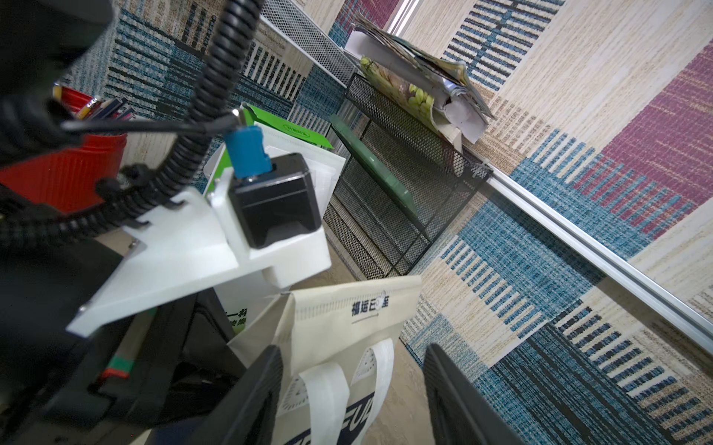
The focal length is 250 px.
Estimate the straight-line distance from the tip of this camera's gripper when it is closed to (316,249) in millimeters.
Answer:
44

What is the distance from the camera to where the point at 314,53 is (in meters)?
0.534

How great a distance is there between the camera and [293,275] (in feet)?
0.356

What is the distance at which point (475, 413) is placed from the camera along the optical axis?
6.3cm

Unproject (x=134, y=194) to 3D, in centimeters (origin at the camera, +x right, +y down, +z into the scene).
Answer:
(-7.5, -0.8, 8.7)

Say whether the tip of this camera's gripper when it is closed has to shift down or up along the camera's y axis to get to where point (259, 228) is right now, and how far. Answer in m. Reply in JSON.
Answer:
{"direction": "up", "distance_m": 0.047}

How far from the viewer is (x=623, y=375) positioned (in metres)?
0.397

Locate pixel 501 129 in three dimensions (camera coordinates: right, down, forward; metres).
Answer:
(0.298, -0.170, 0.502)

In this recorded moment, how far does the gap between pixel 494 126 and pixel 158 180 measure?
57.7 cm

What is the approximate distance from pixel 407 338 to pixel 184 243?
0.604m

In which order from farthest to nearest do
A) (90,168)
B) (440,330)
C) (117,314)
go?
1. (440,330)
2. (90,168)
3. (117,314)

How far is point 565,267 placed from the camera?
442 millimetres

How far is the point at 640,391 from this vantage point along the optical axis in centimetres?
38.6

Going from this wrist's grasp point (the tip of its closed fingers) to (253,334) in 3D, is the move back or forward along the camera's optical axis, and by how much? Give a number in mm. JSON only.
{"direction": "forward", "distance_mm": 37}

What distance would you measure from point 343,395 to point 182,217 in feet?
0.368

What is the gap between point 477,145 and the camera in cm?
53.0

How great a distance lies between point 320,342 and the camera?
124mm

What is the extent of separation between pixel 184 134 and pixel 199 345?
0.089m

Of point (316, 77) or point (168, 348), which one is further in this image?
point (316, 77)

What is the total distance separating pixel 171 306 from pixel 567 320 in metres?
0.577

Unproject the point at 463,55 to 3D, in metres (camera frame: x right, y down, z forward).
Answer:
(0.243, -0.338, 0.549)

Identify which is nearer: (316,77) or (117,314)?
(117,314)

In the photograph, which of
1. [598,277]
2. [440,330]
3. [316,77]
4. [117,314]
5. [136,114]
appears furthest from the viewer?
[316,77]

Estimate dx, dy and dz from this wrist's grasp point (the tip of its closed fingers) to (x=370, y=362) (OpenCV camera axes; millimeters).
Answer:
(11, 36, 68)

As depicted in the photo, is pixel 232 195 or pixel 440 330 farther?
pixel 440 330

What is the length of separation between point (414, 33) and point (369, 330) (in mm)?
698

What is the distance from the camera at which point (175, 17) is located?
400 mm
